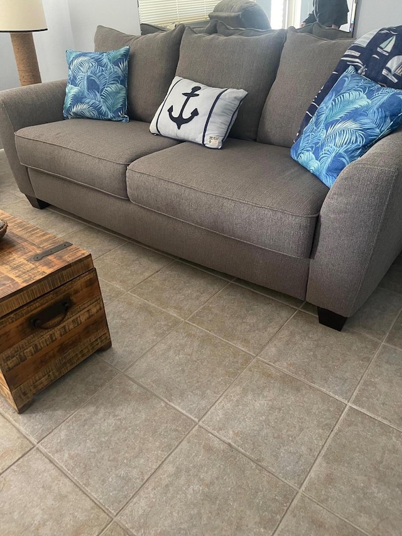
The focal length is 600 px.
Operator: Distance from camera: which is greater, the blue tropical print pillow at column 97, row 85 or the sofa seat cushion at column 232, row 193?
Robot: the blue tropical print pillow
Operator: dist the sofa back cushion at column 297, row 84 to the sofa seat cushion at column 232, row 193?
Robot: 71 cm
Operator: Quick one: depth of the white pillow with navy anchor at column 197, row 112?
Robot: 280 cm
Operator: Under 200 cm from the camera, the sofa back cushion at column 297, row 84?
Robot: nope
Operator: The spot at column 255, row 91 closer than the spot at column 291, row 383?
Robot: nope
